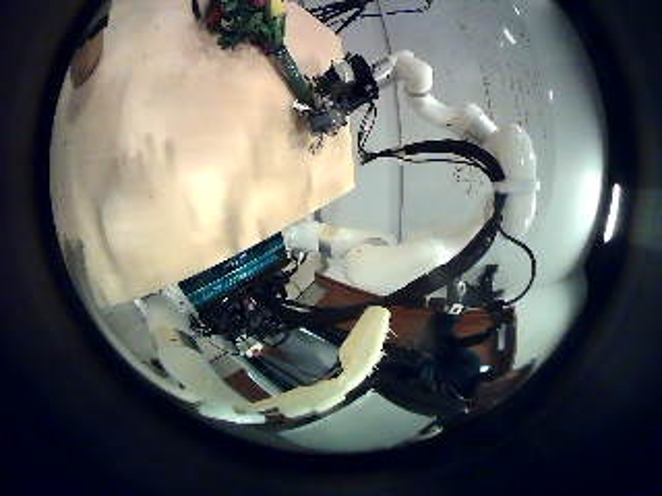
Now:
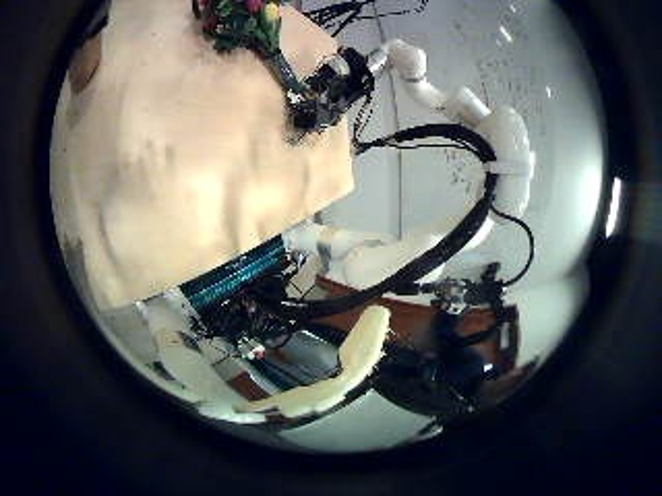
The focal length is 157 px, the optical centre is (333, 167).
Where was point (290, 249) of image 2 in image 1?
[290, 246]
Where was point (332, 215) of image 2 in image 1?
[331, 213]
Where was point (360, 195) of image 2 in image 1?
[360, 193]
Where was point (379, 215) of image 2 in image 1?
[379, 215]
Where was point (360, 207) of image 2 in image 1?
[361, 206]
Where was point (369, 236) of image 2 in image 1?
[369, 234]
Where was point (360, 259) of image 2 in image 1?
[362, 258]
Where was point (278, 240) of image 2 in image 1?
[278, 238]
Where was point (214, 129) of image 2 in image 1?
[215, 126]
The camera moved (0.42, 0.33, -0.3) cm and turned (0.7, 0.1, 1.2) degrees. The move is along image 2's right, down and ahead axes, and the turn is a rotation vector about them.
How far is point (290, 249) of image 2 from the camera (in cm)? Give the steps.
In image 1: (290, 246)
Lens distortion: too large to triangulate
Estimated depth ≈ 44.4 cm
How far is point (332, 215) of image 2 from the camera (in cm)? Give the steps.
In image 1: (331, 213)
Lens distortion: small
With the camera's turn undone = (331, 213) rotated by (-0.7, -0.1, -1.2) degrees = (332, 215)
Shift in x = 332 − 332 = 0 px, too small to triangulate
Estimated depth ≈ 144.0 cm
